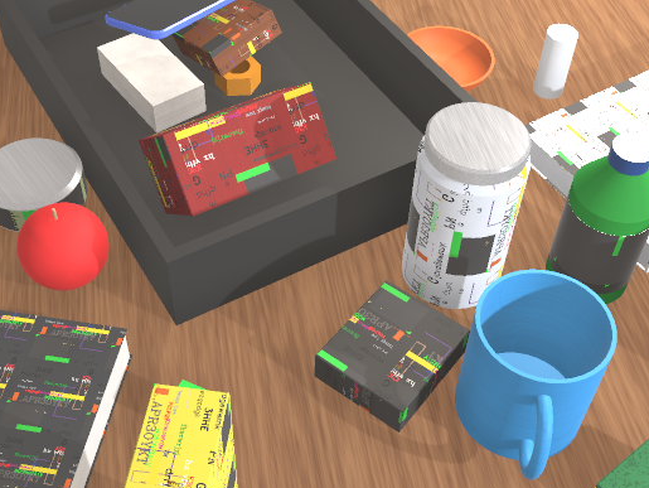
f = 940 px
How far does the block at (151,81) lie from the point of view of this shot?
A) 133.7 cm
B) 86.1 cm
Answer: B
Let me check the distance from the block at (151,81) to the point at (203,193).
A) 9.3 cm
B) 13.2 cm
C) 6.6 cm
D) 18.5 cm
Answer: D
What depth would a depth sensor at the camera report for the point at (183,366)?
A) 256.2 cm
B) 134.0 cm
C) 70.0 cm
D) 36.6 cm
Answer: C
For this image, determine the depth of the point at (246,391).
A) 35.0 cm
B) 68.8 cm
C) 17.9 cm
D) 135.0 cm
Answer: B
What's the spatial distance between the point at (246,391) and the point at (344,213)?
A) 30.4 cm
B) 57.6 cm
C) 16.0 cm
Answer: C
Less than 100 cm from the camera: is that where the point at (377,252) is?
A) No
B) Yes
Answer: B
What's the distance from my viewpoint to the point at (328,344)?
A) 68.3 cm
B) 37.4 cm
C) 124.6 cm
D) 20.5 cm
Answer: A
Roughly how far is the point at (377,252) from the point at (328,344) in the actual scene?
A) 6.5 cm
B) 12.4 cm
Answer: B
